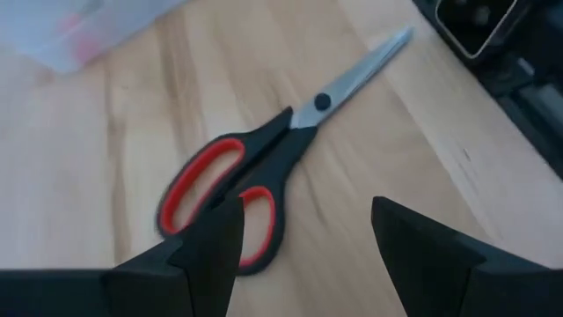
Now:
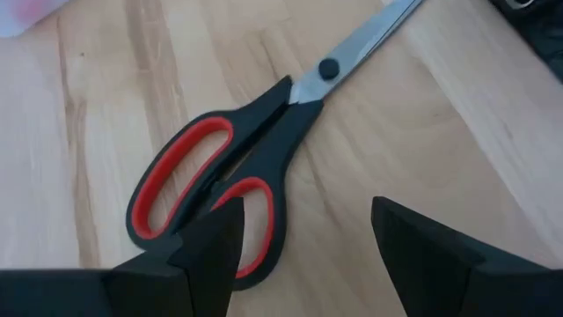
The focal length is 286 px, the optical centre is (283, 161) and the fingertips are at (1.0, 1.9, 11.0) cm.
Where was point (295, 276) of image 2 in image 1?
[292, 272]
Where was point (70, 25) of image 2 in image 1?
[116, 65]
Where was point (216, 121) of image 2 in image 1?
[230, 141]
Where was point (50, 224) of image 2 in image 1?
[91, 224]
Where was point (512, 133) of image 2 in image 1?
[470, 157]
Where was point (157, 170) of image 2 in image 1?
[181, 181]
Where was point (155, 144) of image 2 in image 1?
[180, 161]
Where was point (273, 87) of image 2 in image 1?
[277, 115]
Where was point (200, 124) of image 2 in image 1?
[217, 144]
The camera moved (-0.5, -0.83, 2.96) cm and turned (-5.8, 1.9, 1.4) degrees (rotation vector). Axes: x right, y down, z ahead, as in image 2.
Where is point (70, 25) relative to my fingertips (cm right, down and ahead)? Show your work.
Same point in image 1: (116, 65)
Lens distortion: small
With the camera's turn undone = (116, 65) rotated by (5.8, -1.9, -1.4) degrees = (93, 34)
Shift in x = 93 - 70 = 23 px
Pixels from centre = 93 - 283 = -190 px
Depth = (focal length * move right - pixels from centre * move ahead) / shift = (286 * (-0.5) - (-190) * 2.96) / 23 = (-143 - (-562.4)) / 23 = 419.4 / 23 = 18.2 cm
Right of the camera ~ -13.7 cm
Down from the camera ~ -8.7 cm
Offset = (right, down, depth) - fingertips = (-13.7, -8.7, 18.2) - (1.0, 1.9, 11.0) = (-14.7, -10.6, 7.2) cm
Is that point where the fingertips would close? no
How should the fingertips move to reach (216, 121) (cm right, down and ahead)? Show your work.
Same point in image 1: (230, 141)
Lens distortion: small
With the camera's turn undone = (230, 141) rotated by (5.8, -1.9, -1.4) degrees = (219, 113)
Shift in y = 113 - 121 = -8 px, too small to triangulate
Depth ~ 13.3 cm
Right of the camera = (x - centre x) * depth / focal length = (216 - 283) * 13.3 / 286 = -3.1 cm
Down from the camera = (y - centre y) * depth / focal length = (121 - 161) * 13.3 / 286 = -1.9 cm
Offset = (right, down, depth) - fingertips = (-3.1, -1.9, 13.3) - (1.0, 1.9, 11.0) = (-4.1, -3.8, 2.3) cm
Is that point where the fingertips would close? no
